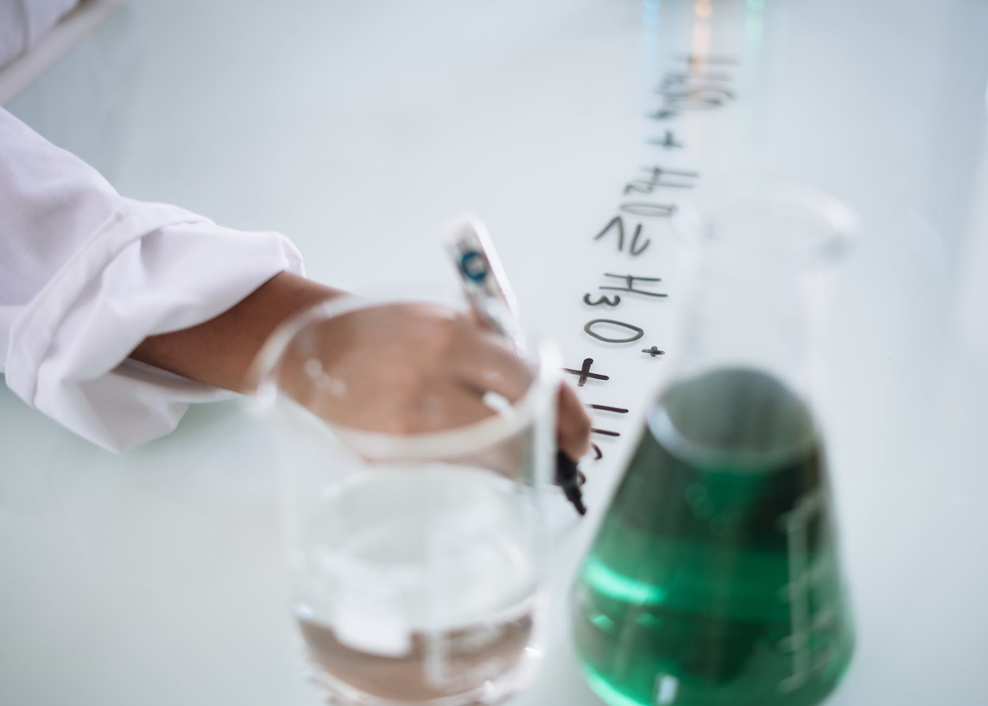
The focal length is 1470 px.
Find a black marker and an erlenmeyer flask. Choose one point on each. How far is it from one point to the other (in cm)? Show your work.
Black marker: at (497, 311), depth ≈ 48.2 cm
Erlenmeyer flask: at (727, 484), depth ≈ 42.0 cm
Gap across the image ≈ 8.3 cm
Depth gap = 48.2 - 42.0 = 6.2 cm
Straight-line distance = √(gap across the image² + depth gap²) = √(8.3² + 6.2²) = 10.4 cm
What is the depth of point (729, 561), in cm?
42.2
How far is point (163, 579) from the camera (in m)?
0.526
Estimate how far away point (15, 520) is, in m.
0.559
